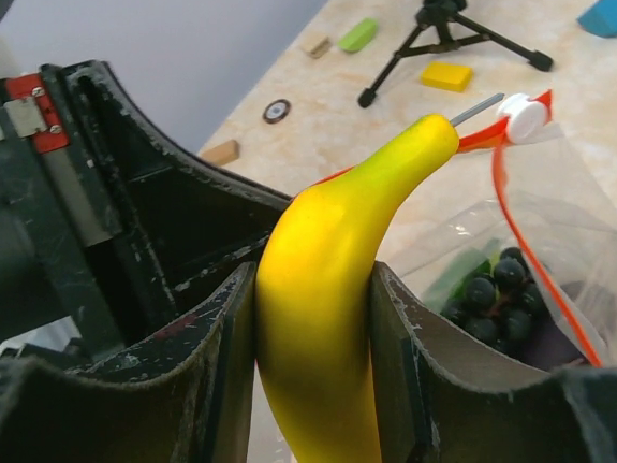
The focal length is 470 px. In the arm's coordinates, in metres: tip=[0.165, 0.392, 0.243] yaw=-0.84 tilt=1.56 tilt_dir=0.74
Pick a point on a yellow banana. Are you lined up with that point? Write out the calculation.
Yellow banana: at (336, 218)
Spot straight below the gripper: (316, 272)
Gap right in the image: about 0.019 m
Gap up in the image: about -0.002 m
Image right, in the arm's axes = (cos(yaw), sin(yaw)) = (cos(-0.84), sin(-0.84)) = (0.667, -0.745)
Image up, in the arm's axes = (-sin(yaw), cos(yaw)) = (0.745, 0.667)
Move = gap right * image right + gap up * image up = 0.019 * (0.667, -0.745) + (-0.002) * (0.745, 0.667) = (0.011, -0.015) m
Target = tip + move = (0.165, 0.392) + (0.011, -0.015) = (0.176, 0.377) m
Length of the move = sqrt(0.011^2 + (-0.015)^2) = 0.019 m
Lined up (within 0.02 m)? 0.019 < 0.02, so yes
